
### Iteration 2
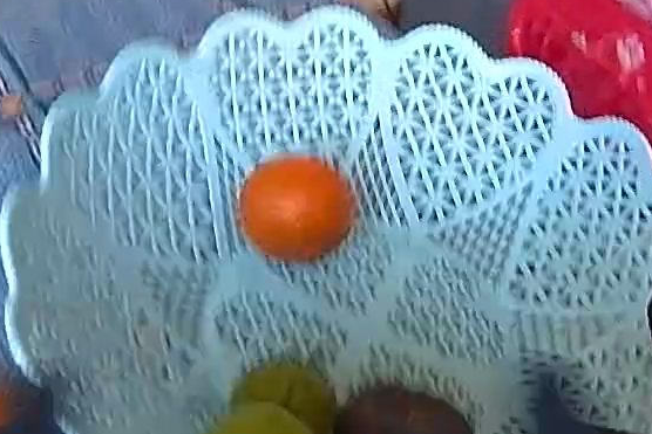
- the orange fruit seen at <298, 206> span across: 0.038 metres.

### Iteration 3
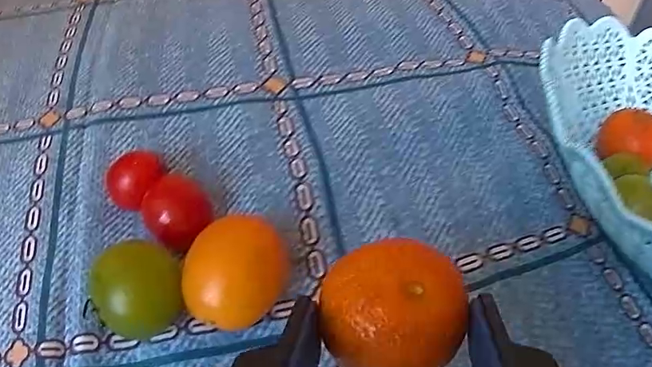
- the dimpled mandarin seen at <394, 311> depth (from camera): 0.114 metres.
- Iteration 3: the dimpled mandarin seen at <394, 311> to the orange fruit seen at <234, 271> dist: 0.067 metres.
